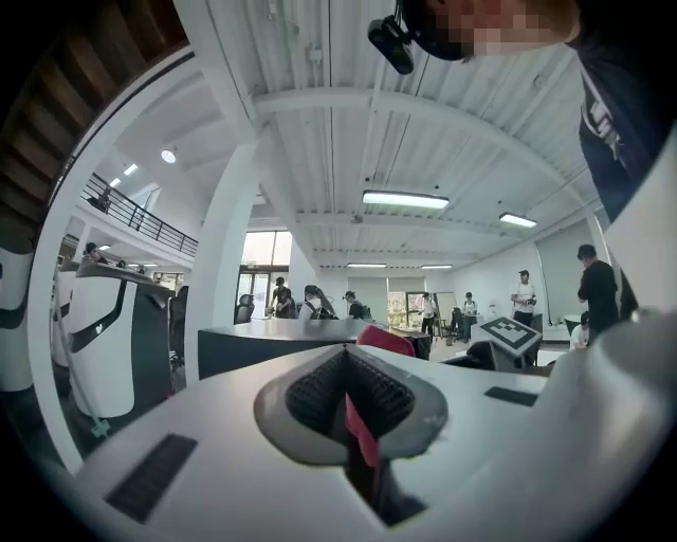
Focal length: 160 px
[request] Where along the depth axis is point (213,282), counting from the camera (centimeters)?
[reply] The depth is 83.0 centimeters.
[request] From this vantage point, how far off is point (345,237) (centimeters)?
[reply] About 379.1 centimeters from the camera.
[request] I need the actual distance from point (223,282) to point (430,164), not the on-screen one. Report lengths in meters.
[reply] Approximately 2.457 meters.
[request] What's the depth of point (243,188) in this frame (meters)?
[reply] Roughly 1.052 meters from the viewpoint.
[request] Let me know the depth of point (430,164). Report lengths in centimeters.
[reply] Roughly 167.3 centimeters.
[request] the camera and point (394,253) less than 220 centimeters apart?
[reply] no
